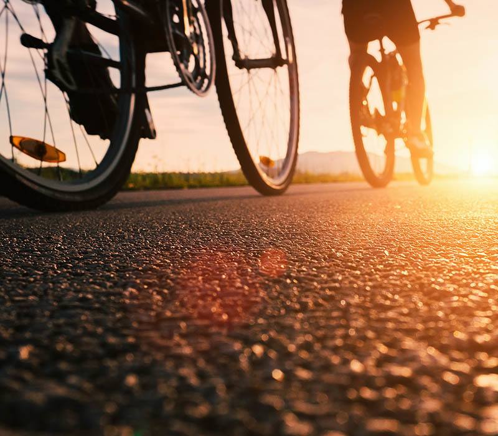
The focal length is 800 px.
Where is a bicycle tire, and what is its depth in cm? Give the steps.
Position in the image: (357, 126)
Endpoints: (364, 57), (378, 187)
Apparent size = √((378 - 364)² + (187 - 57)²) = 131 px
Actual size ≈ 67.0 cm
Depth = focal length × actual size / apparent size = 800 × 67.0 / 131 = 409.2 cm
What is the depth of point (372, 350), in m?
1.697
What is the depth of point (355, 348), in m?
1.702
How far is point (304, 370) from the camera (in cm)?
167.0
